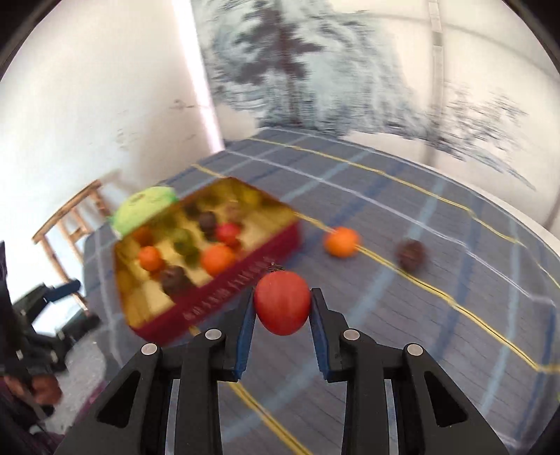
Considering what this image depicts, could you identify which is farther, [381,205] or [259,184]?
[259,184]

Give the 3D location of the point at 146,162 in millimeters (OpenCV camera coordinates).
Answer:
(-650, -362, 857)

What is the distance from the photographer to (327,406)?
0.139m

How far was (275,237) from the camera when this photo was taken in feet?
0.774

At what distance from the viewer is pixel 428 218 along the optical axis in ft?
0.952

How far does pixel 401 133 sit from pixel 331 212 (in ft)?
1.458

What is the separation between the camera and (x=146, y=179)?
35.23 inches

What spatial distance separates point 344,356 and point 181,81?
1204mm

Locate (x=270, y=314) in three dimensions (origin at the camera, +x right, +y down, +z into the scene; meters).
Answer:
(-0.005, 0.038, 0.102)

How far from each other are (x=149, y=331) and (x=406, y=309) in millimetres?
269

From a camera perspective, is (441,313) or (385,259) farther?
(385,259)

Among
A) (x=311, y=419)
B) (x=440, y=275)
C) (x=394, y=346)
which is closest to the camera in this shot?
(x=311, y=419)

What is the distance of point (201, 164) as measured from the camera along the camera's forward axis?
0.546 meters

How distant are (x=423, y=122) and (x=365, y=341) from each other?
0.655m

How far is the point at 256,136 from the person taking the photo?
2.174 ft

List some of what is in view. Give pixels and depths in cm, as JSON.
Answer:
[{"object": "dark fruit", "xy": [411, 254], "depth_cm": 21.8}, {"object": "red tomato", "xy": [282, 303], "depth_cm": 10.2}]

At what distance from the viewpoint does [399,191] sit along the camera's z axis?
35.2 centimetres

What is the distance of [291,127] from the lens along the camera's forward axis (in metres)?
0.754
